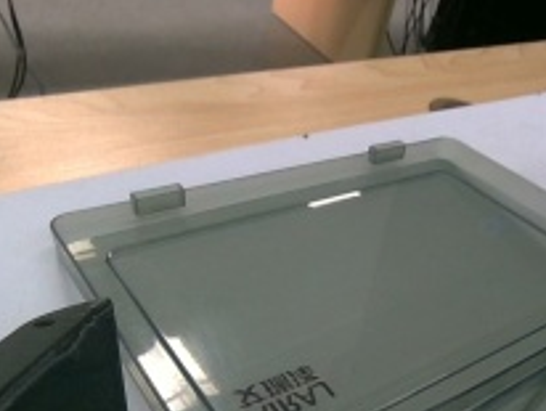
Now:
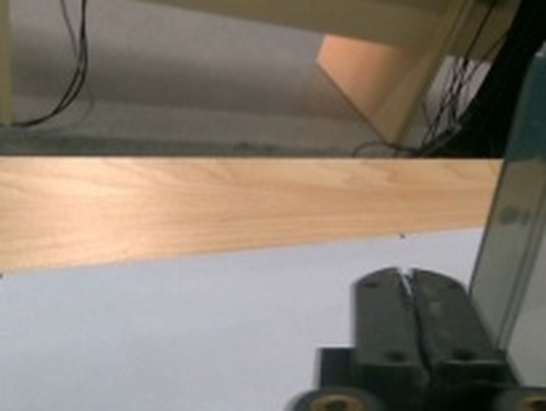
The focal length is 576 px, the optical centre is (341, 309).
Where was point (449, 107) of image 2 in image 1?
[414, 31]
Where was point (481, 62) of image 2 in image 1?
out of view
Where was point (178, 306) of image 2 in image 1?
[27, 238]
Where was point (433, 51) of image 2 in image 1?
out of view
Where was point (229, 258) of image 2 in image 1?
[92, 182]
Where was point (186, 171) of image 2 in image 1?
[61, 106]
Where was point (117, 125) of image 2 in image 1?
hidden
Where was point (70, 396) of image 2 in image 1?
out of view
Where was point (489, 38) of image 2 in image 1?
out of view
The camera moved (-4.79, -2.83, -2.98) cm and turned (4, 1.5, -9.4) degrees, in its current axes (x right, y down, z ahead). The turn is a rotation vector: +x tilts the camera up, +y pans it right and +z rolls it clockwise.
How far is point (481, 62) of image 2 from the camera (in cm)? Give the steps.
Match in image 1: out of view, so can't triangulate
Estimated depth ≈ 175.4 cm
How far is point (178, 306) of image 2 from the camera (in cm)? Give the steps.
Match in image 1: (27, 238)
Lens distortion: small
Corrected for the turn = (27, 238) rotated by (-4, -1.5, 9.4) degrees = (23, 226)
Disparity in x = 23 − 178 = -155 px
Pixels from centre = 23 − 341 = -318 px
Depth = (focal length × move right − pixels from centre × move ahead) ÷ disparity = (576 × (-4.79) − (-318) × (-2.98)) ÷ (-155) = (-2759.04 − 947.64) ÷ (-155) = -3706.68 ÷ (-155) = 23.9 cm
